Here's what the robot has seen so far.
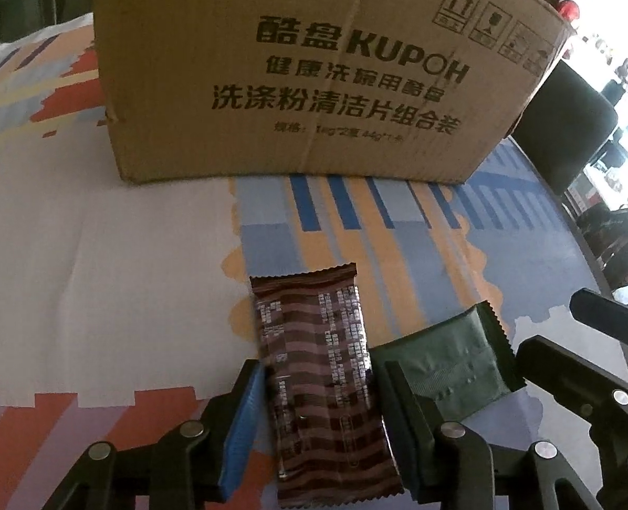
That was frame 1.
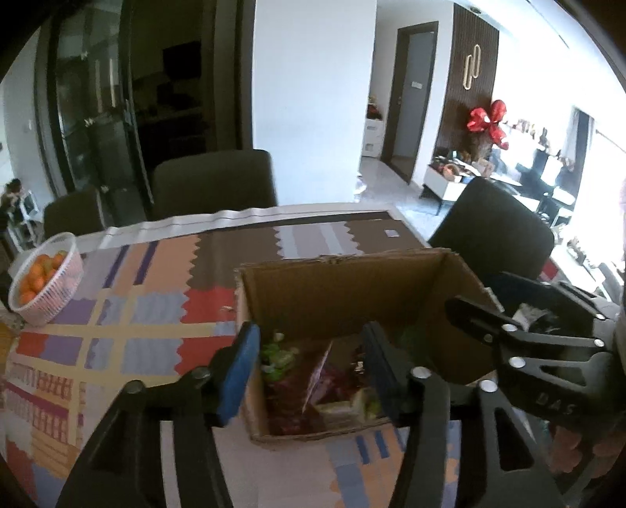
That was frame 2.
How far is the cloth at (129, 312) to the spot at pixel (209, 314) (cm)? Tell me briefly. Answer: Approximately 15.6 centimetres.
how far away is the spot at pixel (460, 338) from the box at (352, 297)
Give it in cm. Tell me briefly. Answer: ~14.1 centimetres
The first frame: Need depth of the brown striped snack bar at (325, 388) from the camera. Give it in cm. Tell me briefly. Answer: Around 11.2 centimetres.
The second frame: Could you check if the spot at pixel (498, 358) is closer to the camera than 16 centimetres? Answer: yep
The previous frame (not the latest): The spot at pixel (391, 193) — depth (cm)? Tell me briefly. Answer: Roughly 20.1 centimetres from the viewpoint.
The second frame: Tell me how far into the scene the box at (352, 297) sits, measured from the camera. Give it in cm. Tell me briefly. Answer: It's roughly 26.0 centimetres from the lens.
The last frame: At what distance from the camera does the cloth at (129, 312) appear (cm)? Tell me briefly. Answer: The camera is 32.2 centimetres from the cloth at (129, 312).
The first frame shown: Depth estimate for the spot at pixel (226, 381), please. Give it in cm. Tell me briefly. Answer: It's roughly 11.9 centimetres from the lens.
